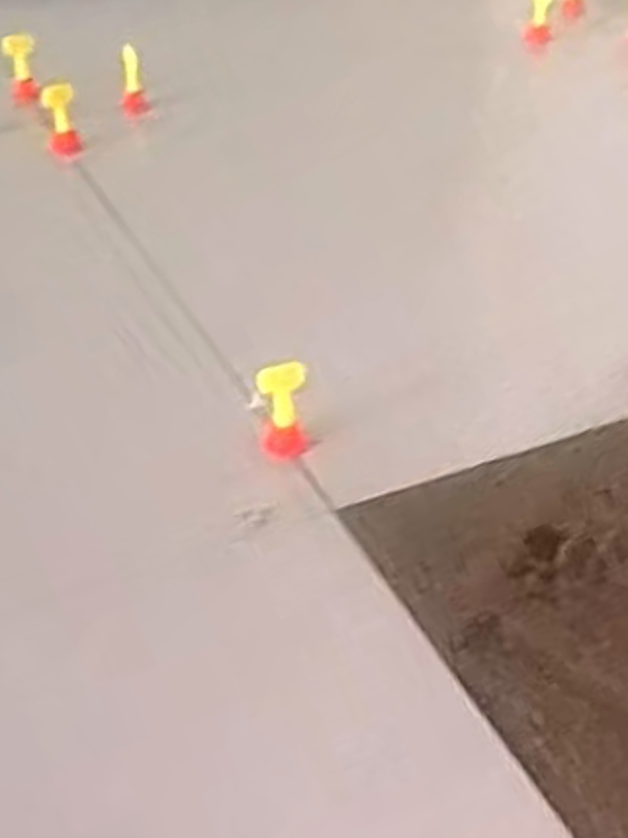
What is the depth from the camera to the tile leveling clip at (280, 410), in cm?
96.0
